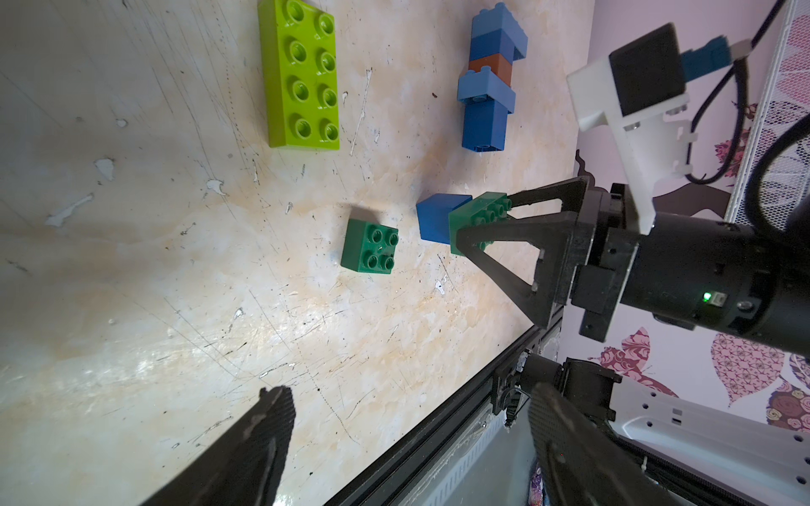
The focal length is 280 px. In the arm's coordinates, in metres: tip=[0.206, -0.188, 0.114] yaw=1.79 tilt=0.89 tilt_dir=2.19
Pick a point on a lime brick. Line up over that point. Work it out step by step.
Lime brick: at (296, 28)
Going straight down, the gripper lands at: (273, 317)
Error right in the image ≈ 0.011 m
Error up in the image ≈ 0.138 m
Image right, in the arm's axes = (cos(yaw), sin(yaw)) = (cos(1.79), sin(1.79)) = (-0.217, 0.976)
Image up, in the arm's axes = (-sin(yaw), cos(yaw)) = (-0.976, -0.217)
Move = error right × image right + error up × image up = 0.011 × (-0.217, 0.976) + 0.138 × (-0.976, -0.217) = (-0.137, -0.019) m
Goal = tip + move = (0.206, -0.188) + (-0.137, -0.019) = (0.069, -0.207) m
Length of the move = √((-0.137)² + (-0.019)²) = 0.138 m
Lined up already (within 0.02 m)? 0.138 ≥ 0.02, so no
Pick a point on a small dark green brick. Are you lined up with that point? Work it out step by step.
Small dark green brick: at (369, 245)
Going straight down, the gripper lands at: (273, 317)
Error right in the image ≈ 0.057 m
Error up in the image ≈ 0.034 m
Image right, in the arm's axes = (cos(yaw), sin(yaw)) = (cos(1.79), sin(1.79)) = (-0.217, 0.976)
Image up, in the arm's axes = (-sin(yaw), cos(yaw)) = (-0.976, -0.217)
Move = error right × image right + error up × image up = 0.057 × (-0.217, 0.976) + 0.034 × (-0.976, -0.217) = (-0.046, 0.048) m
Goal = tip + move = (0.206, -0.188) + (-0.046, 0.048) = (0.160, -0.140) m
Length of the move = √((-0.046)² + 0.048²) = 0.066 m
Lined up (within 0.02 m)? 0.066 ≥ 0.02, so no
